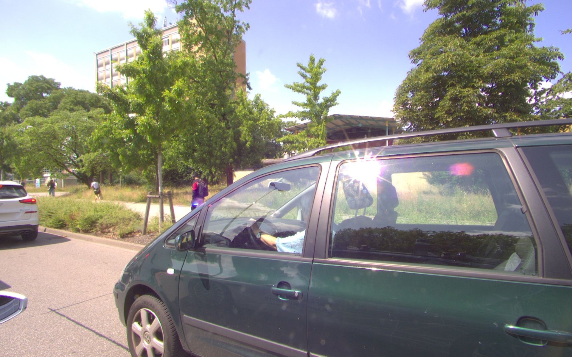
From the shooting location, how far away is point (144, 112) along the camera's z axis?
7.55 metres

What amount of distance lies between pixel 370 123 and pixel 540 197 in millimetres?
47090

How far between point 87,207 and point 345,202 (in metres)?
10.7

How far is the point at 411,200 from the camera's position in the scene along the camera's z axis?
4.65ft

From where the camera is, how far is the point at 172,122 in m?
7.50

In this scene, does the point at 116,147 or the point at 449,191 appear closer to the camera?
the point at 449,191

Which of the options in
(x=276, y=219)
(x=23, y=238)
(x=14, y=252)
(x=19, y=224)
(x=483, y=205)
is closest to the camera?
(x=483, y=205)

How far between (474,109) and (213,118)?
10.5 m

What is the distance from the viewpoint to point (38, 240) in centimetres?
809

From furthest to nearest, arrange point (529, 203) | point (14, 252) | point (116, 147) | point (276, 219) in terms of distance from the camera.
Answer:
1. point (116, 147)
2. point (14, 252)
3. point (276, 219)
4. point (529, 203)

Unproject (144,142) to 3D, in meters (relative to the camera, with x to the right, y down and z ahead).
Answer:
(-3.72, -1.03, 7.67)

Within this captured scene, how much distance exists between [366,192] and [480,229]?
137cm

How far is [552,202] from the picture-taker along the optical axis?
3.73ft

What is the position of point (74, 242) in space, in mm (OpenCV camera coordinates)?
(-5742, 1512, 7921)

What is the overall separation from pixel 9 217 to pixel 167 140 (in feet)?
13.9

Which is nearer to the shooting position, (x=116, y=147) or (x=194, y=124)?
(x=194, y=124)

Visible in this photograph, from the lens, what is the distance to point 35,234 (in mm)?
8115

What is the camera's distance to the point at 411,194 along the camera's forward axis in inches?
57.5

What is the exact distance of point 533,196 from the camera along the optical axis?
1.16 meters

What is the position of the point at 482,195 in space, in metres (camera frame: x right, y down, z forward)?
(0.91, 0.05, 1.35)

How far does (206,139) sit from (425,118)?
12879 mm

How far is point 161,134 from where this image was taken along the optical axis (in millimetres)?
8234
